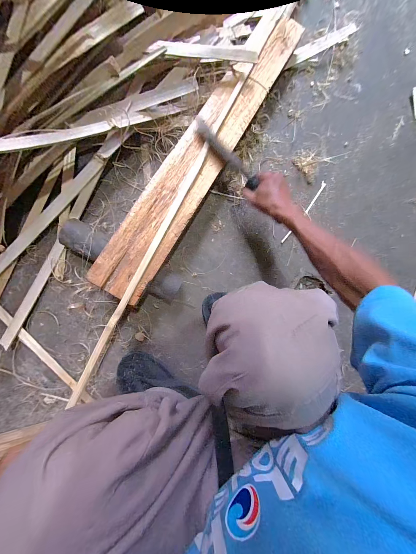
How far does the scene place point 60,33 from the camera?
382 millimetres

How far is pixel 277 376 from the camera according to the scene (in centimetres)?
16.1

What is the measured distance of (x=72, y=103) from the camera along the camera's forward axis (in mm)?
443

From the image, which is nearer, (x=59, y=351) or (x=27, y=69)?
(x=27, y=69)

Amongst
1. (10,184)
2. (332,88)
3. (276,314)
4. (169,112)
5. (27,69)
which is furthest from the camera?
(332,88)

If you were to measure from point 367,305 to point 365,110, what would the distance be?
2.402ft

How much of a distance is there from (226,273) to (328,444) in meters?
0.441

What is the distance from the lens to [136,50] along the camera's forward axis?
440mm

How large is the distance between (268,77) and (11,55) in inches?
20.61

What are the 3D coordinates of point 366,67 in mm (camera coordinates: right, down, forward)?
(503, -664, 686)

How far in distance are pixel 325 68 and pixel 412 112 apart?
31.9cm

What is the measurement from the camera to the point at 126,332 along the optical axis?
1.819ft

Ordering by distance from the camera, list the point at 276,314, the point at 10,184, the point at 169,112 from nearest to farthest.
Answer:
1. the point at 276,314
2. the point at 10,184
3. the point at 169,112

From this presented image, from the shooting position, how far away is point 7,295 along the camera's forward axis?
1.671 feet

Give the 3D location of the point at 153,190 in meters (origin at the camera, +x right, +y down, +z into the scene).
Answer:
(-0.118, -0.188, 0.468)

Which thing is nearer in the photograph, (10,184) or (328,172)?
(10,184)

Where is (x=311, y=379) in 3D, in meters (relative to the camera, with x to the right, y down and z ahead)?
(0.077, 0.077, 0.163)

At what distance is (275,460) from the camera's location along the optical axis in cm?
23.4

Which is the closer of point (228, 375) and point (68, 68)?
point (228, 375)

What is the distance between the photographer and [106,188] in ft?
1.781

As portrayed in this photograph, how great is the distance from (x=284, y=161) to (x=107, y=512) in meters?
0.747

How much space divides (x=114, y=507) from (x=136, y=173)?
59.2cm

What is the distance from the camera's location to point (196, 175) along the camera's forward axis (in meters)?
0.483
